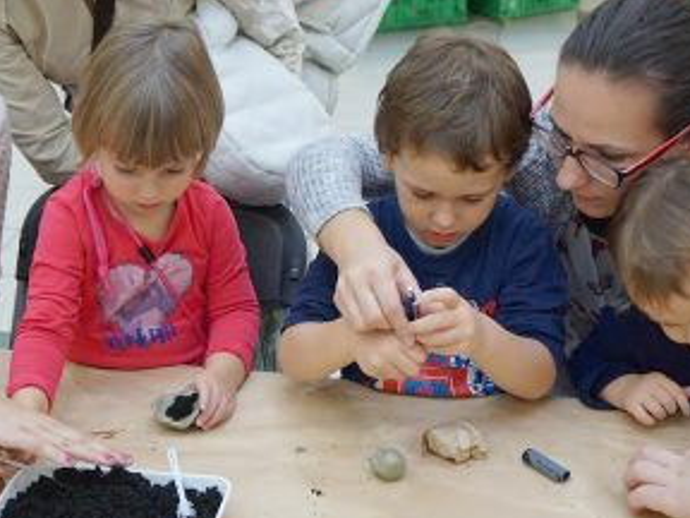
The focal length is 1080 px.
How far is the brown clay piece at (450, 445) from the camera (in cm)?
121.3
